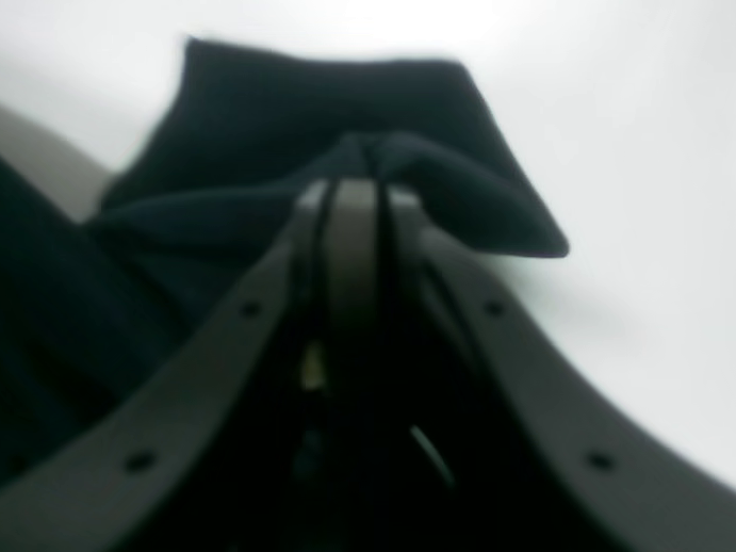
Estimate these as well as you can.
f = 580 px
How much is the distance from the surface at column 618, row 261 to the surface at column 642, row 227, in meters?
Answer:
0.014m.
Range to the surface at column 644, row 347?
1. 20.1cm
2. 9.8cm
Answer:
1.
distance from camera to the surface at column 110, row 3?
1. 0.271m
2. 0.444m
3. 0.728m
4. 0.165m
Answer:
1.
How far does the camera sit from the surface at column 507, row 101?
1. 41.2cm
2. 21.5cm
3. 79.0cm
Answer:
2.
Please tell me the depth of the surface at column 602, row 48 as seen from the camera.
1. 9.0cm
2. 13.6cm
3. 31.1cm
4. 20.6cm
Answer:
4.
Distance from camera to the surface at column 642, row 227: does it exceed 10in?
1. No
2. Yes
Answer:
1.
